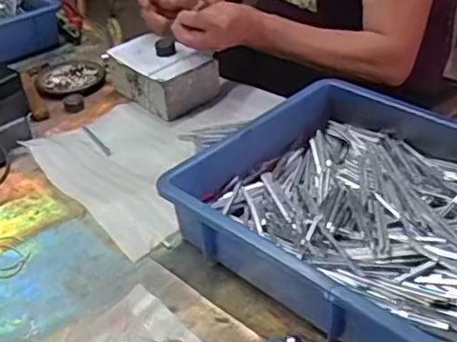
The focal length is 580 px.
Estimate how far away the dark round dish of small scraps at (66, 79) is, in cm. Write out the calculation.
Edge pixels: (35, 83), (106, 72)
Physical span ≈ 11.9 cm
Span in pixels = √((106 - 35)² + (83 - 72)²) = 72 px
Depth = focal length × physical span / span in pixels = 580 × 11.9 / 72 = 95.9 cm
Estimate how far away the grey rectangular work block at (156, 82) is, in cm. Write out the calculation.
Edge pixels: (106, 52), (217, 95)
Physical span ≈ 17.8 cm
Span in pixels = √((217 - 106)² + (95 - 52)²) = 119 px
Depth = focal length × physical span / span in pixels = 580 × 17.8 / 119 = 86.8 cm
